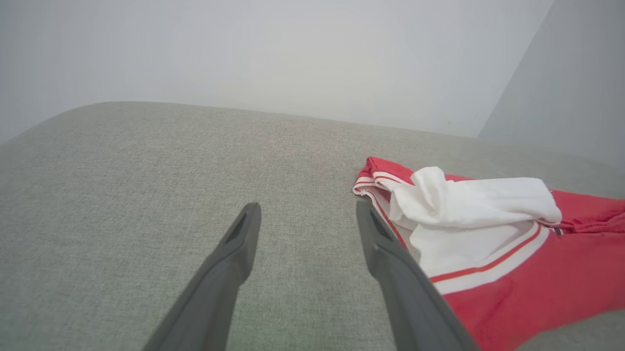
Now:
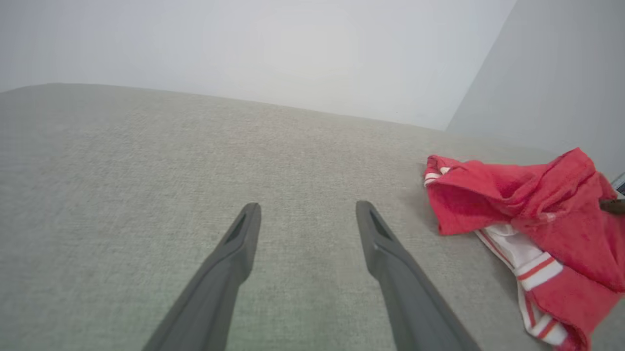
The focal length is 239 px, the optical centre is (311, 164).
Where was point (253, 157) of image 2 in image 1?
[300, 169]
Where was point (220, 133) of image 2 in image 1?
[267, 147]
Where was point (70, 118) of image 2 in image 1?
[135, 135]
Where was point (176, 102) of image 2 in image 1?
[223, 118]
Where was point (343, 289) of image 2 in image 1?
hidden
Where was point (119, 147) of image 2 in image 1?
[183, 161]
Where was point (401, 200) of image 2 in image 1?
hidden
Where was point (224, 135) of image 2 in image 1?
[271, 149]
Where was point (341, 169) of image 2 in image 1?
hidden
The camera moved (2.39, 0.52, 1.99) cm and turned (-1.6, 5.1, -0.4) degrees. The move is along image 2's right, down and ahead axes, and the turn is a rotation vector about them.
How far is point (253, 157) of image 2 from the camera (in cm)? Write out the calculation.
Same point in image 1: (300, 169)
Lens distortion: small
With the camera's turn undone = (300, 169) rotated by (1.6, -5.1, 0.4) degrees = (279, 162)
Shift in x = 279 − 253 = 26 px
Pixels from centre = 279 − 311 = -32 px
Depth = (focal length × move right − pixels from centre × move ahead) / shift = (239 × 2.39 − (-32) × 1.99) / 26 = (571.21 − (-63.68)) / 26 = 634.89 / 26 = 24.4 cm
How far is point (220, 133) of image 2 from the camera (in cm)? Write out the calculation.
Same point in image 1: (267, 147)
Lens distortion: small
With the camera's turn undone = (267, 147) rotated by (1.6, -5.1, 0.4) degrees = (245, 139)
Shift in x = 245 − 220 = 25 px
Pixels from centre = 245 − 311 = -66 px
Depth = (focal length × move right − pixels from centre × move ahead) / shift = (239 × 2.39 − (-66) × 1.99) / 25 = (571.21 − (-131.34)) / 25 = 702.55 / 25 = 28.1 cm
